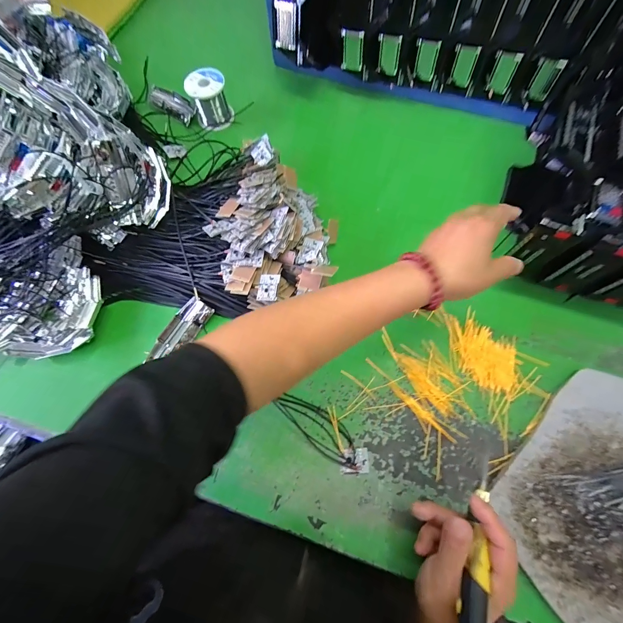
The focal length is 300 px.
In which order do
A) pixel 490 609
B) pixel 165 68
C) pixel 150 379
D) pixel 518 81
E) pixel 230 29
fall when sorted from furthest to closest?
pixel 230 29 → pixel 165 68 → pixel 518 81 → pixel 490 609 → pixel 150 379

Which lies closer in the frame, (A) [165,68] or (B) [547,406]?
(B) [547,406]

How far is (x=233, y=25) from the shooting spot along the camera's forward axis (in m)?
0.682

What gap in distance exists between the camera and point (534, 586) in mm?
291

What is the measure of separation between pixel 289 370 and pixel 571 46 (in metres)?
0.564

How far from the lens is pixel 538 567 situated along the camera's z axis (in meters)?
0.294

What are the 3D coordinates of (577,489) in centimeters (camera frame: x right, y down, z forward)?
(27.5, 18.4, 31.3)

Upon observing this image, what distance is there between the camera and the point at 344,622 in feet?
1.115

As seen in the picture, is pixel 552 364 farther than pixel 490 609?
Yes

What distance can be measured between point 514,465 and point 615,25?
54.4 cm

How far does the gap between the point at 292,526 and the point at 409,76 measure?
2.139 ft

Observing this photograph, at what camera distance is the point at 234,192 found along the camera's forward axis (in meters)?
0.390

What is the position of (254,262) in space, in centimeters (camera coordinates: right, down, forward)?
(-6.8, -5.9, 36.6)

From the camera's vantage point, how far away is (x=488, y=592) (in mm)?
233

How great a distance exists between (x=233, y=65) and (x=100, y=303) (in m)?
0.618

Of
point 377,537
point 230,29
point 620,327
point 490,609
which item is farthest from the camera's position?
point 230,29

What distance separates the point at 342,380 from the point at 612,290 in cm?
33.9

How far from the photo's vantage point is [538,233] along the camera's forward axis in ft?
1.055

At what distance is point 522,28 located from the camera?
405mm

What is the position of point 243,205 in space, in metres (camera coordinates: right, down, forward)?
(-0.084, -0.132, 0.377)

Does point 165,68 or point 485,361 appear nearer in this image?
point 485,361

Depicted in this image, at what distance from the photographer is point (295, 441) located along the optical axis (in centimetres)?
35.0

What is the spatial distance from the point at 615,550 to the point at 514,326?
0.775ft
